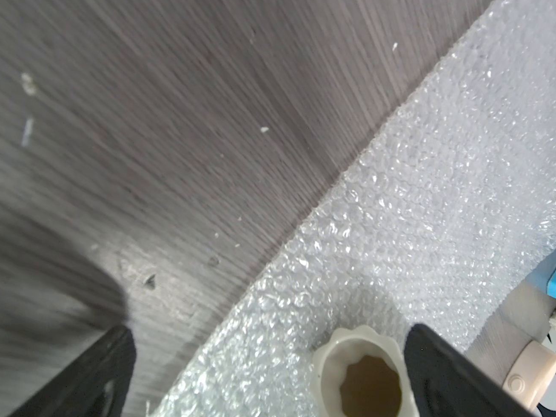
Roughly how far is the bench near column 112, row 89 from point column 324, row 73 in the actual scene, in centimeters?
Roughly 7.5 cm.
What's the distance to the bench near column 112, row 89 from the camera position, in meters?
Roughly 0.073 m.
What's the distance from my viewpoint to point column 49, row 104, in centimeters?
Roughly 6.6 cm.
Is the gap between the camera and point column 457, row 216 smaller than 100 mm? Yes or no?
No.
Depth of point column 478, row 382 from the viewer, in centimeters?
Roughly 7.8 cm.
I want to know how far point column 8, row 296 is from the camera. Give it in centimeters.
Roughly 7.7 cm.
